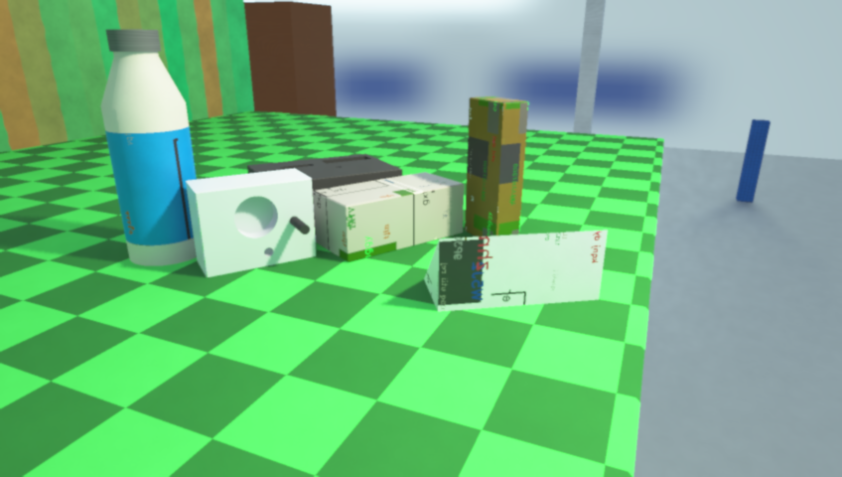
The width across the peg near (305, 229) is 7mm.
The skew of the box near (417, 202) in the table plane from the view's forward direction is 53°.
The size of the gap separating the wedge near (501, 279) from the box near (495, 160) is 48mm.
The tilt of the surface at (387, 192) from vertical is 89°.
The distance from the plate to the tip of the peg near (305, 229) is 23mm.
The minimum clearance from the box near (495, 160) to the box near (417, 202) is 4mm.
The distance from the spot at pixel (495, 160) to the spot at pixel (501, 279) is 114mm.
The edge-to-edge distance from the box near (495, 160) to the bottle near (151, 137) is 202mm.
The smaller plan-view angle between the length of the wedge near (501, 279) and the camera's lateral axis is 10°.
